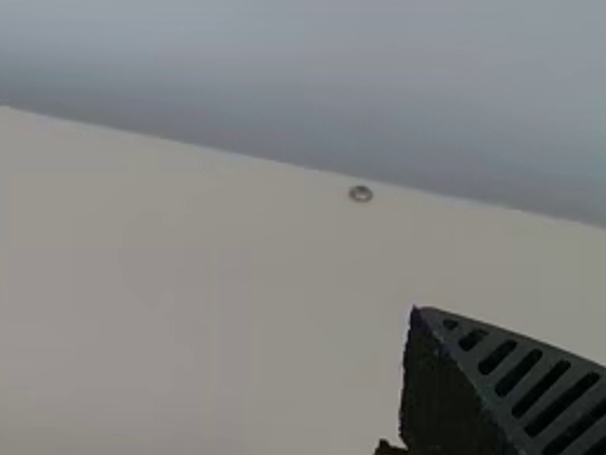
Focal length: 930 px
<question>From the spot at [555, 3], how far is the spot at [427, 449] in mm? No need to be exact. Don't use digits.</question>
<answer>five hundred twelve millimetres</answer>
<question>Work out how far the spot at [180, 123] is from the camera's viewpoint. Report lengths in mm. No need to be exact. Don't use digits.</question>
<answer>six hundred sixty-nine millimetres</answer>
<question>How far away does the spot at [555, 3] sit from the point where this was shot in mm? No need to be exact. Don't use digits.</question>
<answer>five hundred eighty-nine millimetres</answer>
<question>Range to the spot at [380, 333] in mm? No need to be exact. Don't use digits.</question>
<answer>four hundred ninety-three millimetres</answer>
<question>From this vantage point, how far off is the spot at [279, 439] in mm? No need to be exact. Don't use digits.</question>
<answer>four hundred twenty-three millimetres</answer>
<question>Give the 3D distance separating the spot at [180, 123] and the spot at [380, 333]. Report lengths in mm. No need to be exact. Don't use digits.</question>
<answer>two hundred fifty-three millimetres</answer>
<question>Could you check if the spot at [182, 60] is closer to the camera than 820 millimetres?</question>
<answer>yes</answer>
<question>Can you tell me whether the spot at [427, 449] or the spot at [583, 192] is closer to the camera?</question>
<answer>the spot at [427, 449]</answer>
